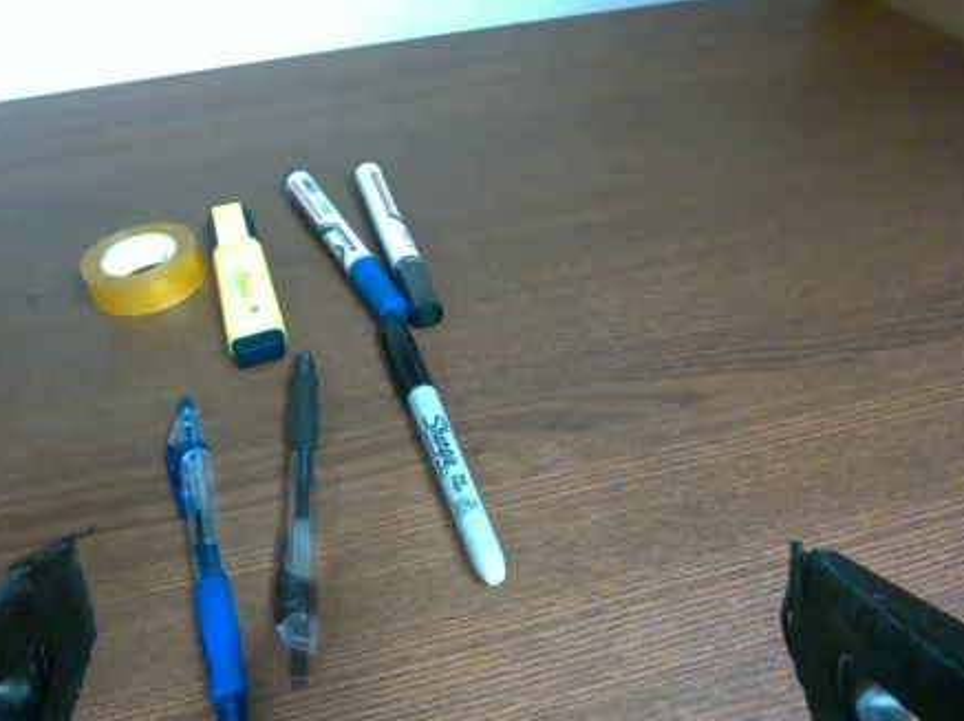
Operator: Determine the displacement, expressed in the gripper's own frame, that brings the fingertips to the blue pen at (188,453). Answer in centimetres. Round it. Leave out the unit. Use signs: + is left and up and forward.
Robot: (+10, -9, +16)
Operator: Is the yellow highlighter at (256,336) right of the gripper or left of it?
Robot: left
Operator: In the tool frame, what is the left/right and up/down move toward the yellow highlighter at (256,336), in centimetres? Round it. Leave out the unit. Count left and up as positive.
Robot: (+8, -7)
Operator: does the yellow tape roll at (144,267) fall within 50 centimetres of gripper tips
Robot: Yes.
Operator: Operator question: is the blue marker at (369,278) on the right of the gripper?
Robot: No.
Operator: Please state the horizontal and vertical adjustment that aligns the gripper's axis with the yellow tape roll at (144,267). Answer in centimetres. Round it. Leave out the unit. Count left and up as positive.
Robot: (+15, -6)
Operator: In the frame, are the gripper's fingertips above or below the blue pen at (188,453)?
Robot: Below.
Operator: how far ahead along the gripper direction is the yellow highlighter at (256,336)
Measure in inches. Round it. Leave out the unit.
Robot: 8
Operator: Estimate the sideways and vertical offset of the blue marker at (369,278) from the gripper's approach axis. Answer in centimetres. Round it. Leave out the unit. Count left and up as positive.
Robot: (+4, -5)
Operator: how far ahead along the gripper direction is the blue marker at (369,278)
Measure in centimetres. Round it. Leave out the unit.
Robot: 25
